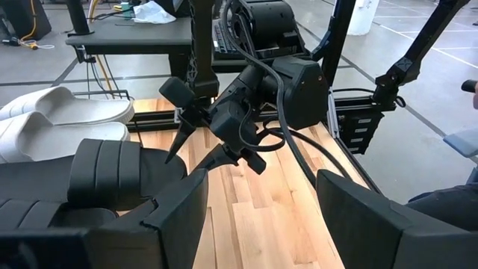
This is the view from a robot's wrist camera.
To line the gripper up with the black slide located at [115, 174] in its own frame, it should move 170 millimetres left and 93 millimetres down.
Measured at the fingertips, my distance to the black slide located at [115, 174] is 259 millimetres.
